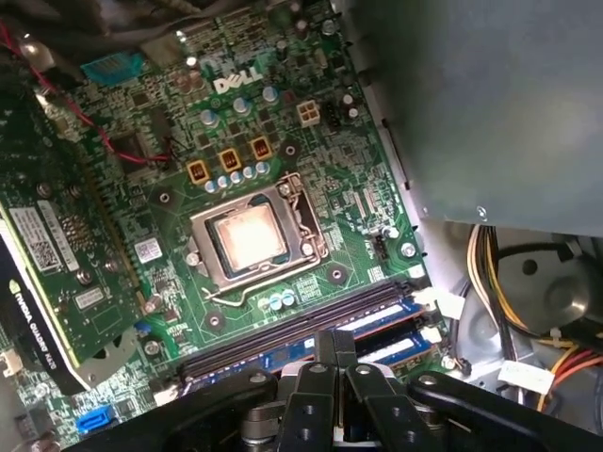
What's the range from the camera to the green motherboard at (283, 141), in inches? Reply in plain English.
In camera coordinates, the green motherboard at (283, 141) has a depth of 8.2 in.

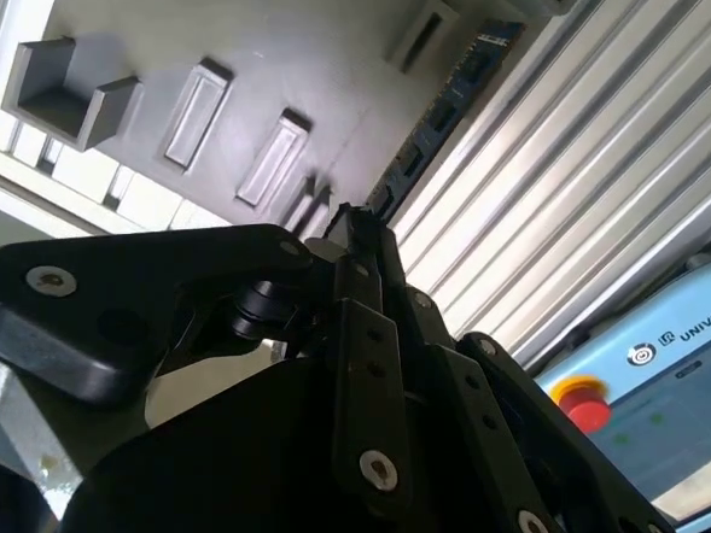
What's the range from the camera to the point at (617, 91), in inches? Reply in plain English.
In camera coordinates, the point at (617, 91) has a depth of 10.1 in.

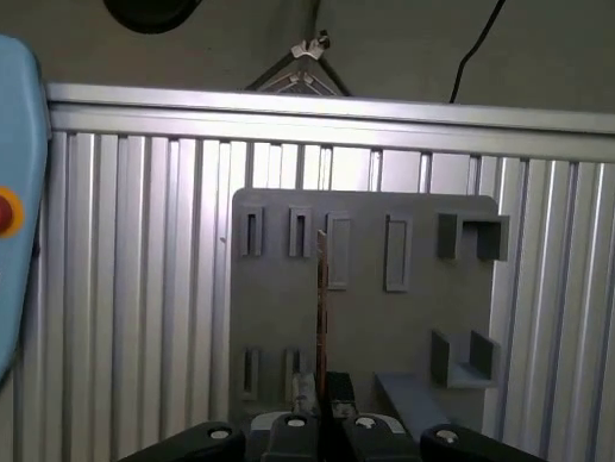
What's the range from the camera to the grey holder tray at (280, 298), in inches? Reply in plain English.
In camera coordinates, the grey holder tray at (280, 298) has a depth of 14.4 in.

